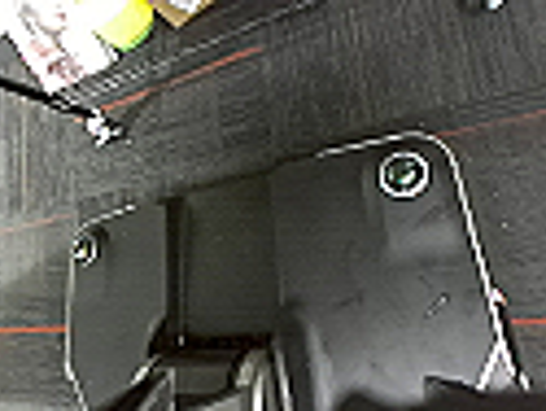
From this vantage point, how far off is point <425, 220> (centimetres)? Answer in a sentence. It's 44.6 cm away.
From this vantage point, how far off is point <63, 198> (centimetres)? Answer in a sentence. It's 110.5 cm away.
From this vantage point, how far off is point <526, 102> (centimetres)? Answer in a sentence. It's 67.1 cm away.
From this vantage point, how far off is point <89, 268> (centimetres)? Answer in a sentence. It's 65.2 cm away.
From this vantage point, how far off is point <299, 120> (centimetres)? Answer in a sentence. It's 82.6 cm away.
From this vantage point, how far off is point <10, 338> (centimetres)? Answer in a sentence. It's 115.8 cm away.
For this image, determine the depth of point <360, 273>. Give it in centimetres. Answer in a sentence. Its depth is about 46.3 cm.
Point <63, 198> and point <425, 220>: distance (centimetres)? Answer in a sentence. I'd say 104.4 cm.
